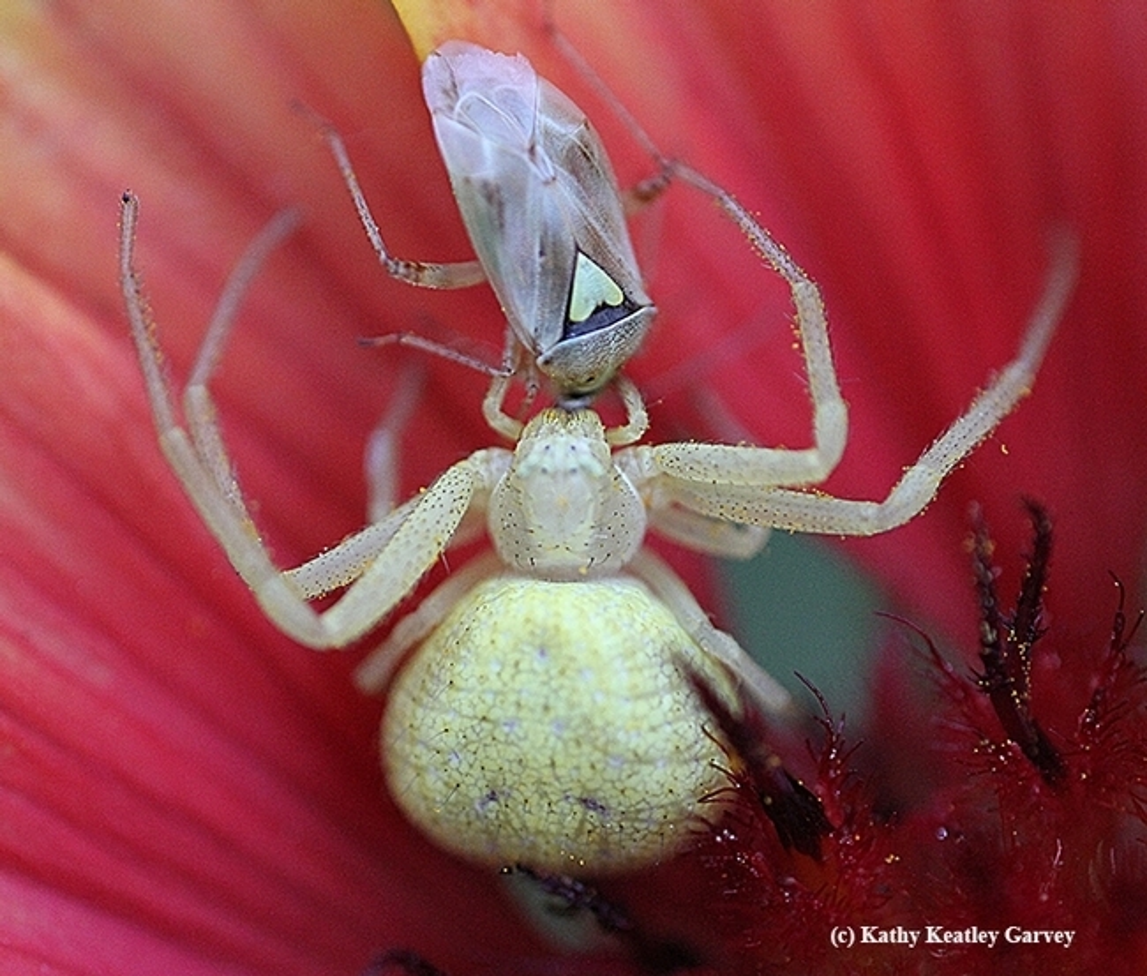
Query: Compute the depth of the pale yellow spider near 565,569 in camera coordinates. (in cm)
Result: Roughly 4.3 centimetres.
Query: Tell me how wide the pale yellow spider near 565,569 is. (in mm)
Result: Roughly 13 millimetres.
